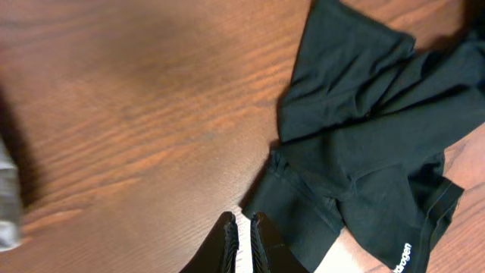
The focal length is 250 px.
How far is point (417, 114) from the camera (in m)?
0.317
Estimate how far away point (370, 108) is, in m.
0.324
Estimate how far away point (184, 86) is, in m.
0.307
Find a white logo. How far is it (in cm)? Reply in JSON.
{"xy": [403, 262], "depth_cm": 30.9}
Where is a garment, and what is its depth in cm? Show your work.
Pixel: (383, 102)
Opposite edges: (280, 103), (443, 159)
Span in pixels = √((443 - 280)² + (159 - 103)²) = 172 px
Actual span ≈ 23.2 cm
Distance from the camera = focal length × actual span / span in pixels = 250 × 23.2 / 172 = 33.7 cm
